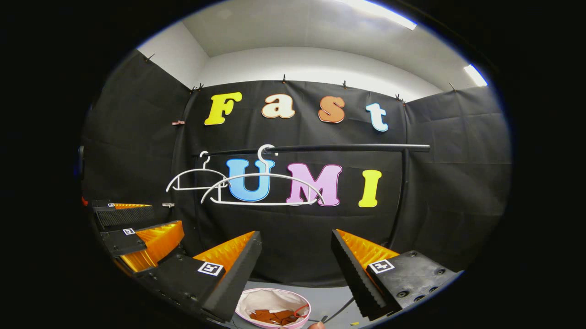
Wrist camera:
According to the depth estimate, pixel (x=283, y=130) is 95.6 centimetres from the camera.
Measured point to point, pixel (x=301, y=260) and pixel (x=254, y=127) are 114.1 centimetres apart.
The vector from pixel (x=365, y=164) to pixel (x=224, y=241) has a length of 123.4 centimetres.
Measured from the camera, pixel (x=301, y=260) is 87.8 centimetres away.
